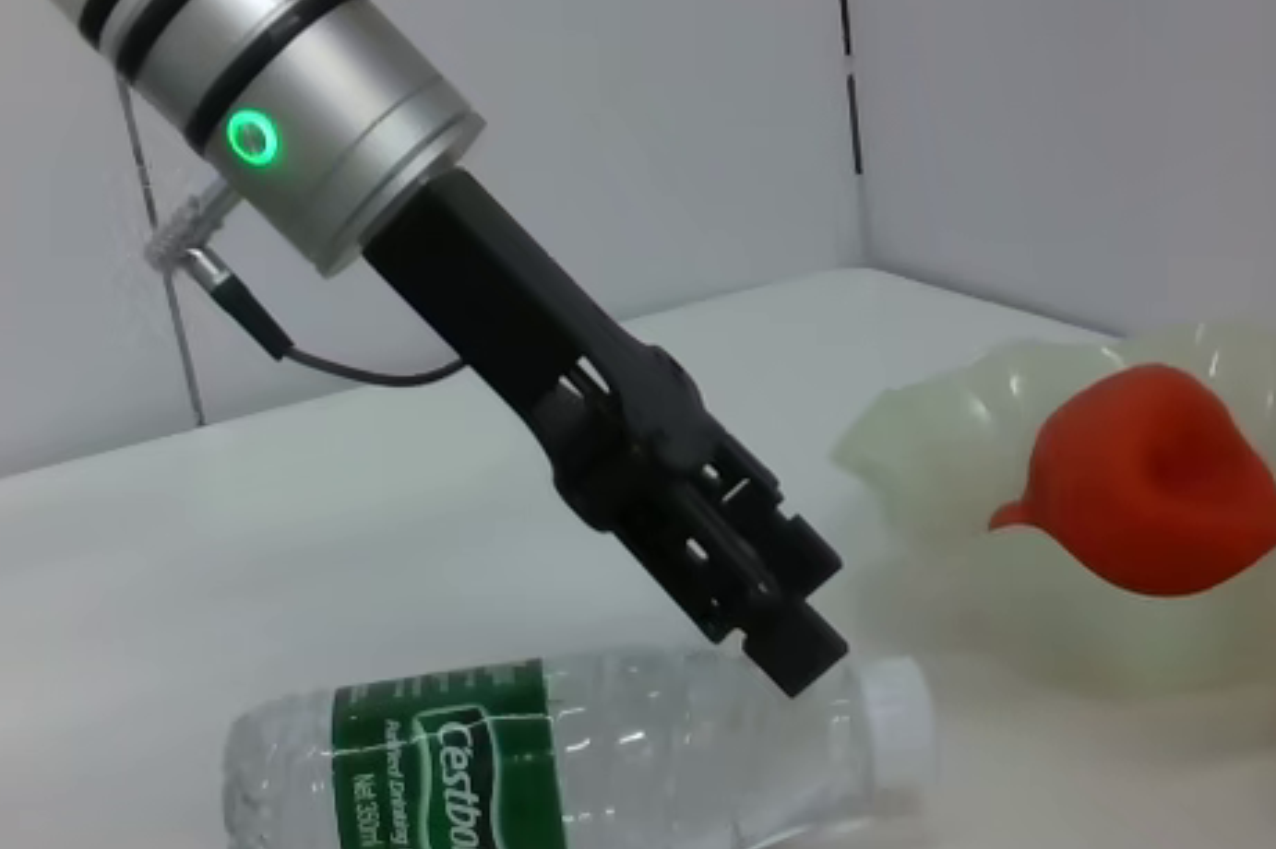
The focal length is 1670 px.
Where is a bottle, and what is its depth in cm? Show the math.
Pixel: (411, 803)
Opposite edges: (228, 831), (931, 723)
Size in the image = √((931 − 228)² + (831 − 723)²) = 711 px
Real size ≈ 17.5 cm
Depth = focal length × real size / size in the image = 1670 × 17.5 / 711 = 41.1 cm
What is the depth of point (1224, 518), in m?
0.51
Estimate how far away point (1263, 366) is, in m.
0.60
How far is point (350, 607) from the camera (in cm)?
62.0
